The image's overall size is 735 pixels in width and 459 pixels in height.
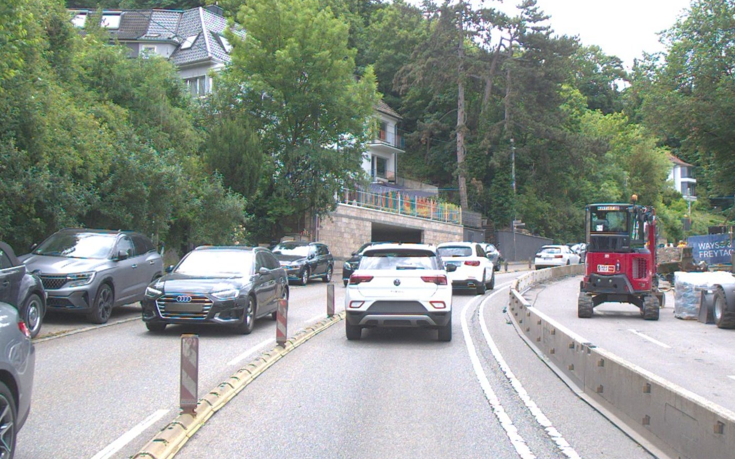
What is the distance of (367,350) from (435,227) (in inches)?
1652

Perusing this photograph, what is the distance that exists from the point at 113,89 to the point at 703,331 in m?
20.1

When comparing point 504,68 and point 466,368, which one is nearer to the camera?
point 466,368

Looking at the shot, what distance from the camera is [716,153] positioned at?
41.1 metres

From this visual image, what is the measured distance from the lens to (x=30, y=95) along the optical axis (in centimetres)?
1866

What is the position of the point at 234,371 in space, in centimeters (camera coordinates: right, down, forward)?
(-164, 167, 1049)

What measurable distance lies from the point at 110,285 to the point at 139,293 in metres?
1.33

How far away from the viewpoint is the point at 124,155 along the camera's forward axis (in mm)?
22992

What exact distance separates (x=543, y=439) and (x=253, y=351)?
20.9ft

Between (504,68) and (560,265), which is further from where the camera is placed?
(504,68)

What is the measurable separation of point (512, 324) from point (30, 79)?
11.6 m

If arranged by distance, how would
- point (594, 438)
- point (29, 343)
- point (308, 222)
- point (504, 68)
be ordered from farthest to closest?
point (504, 68) > point (308, 222) > point (594, 438) > point (29, 343)

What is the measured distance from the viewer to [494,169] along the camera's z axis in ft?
237

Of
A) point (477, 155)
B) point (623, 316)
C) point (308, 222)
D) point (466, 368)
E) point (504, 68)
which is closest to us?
point (466, 368)

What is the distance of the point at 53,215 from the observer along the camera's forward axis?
64.0ft

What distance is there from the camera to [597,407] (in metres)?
8.35

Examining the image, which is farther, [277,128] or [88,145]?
[277,128]

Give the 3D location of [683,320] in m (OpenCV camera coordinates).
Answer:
(6.94, 1.89, 18.42)

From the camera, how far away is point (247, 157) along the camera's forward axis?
31.7 metres

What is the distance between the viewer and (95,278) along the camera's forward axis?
15199 millimetres

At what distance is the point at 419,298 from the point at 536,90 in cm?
5449

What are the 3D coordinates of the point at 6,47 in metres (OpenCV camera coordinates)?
(-7.17, -3.44, 17.08)

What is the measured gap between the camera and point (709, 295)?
17.9 metres
